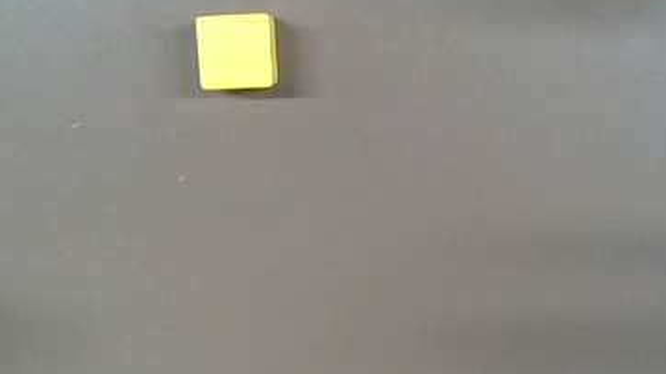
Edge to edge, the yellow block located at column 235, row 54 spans 57 millimetres.
